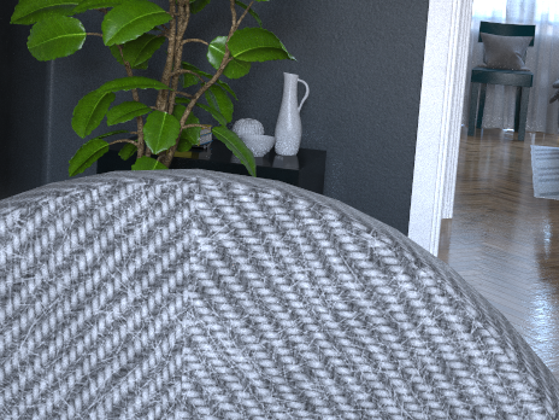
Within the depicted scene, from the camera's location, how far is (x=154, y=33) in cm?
379

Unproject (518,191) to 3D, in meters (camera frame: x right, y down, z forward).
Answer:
(1.21, -0.10, 5.41)

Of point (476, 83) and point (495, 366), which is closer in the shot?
point (495, 366)

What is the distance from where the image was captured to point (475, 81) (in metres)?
7.42

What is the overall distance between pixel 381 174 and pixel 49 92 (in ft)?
4.11

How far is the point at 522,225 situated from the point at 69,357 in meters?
4.16

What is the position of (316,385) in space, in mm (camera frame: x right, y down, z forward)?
(20, 96, 595)

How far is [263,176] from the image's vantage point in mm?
3244

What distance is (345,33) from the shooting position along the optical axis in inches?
143

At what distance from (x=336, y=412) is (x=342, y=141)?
3.14m

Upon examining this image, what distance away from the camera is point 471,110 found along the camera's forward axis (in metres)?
7.48

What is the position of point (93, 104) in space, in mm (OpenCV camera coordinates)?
(-501, -284, 2867)

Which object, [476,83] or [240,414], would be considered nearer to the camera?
[240,414]

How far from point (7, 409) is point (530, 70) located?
740 centimetres

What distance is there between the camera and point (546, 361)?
2.86 metres

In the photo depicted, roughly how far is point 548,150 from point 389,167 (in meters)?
3.63

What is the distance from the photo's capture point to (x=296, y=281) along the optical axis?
23.5 inches

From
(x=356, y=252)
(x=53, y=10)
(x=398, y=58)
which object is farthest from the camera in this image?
(x=398, y=58)

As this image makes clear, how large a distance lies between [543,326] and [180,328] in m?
2.71

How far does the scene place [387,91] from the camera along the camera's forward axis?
364 centimetres

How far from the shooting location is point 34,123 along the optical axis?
3.83 meters

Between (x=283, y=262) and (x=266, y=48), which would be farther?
(x=266, y=48)

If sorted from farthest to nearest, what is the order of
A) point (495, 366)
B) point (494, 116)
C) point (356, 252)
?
point (494, 116), point (356, 252), point (495, 366)
